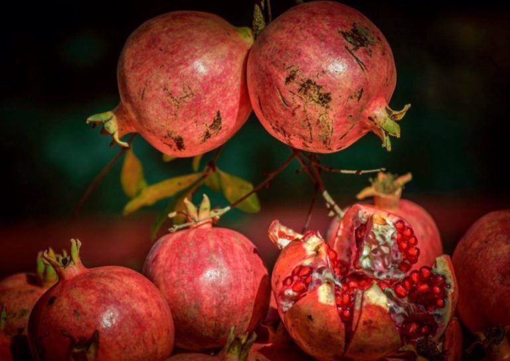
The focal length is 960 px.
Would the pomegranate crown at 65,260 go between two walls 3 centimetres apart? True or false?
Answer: True
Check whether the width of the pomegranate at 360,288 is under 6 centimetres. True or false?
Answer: False
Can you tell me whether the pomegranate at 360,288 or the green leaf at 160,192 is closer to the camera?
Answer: pomegranate
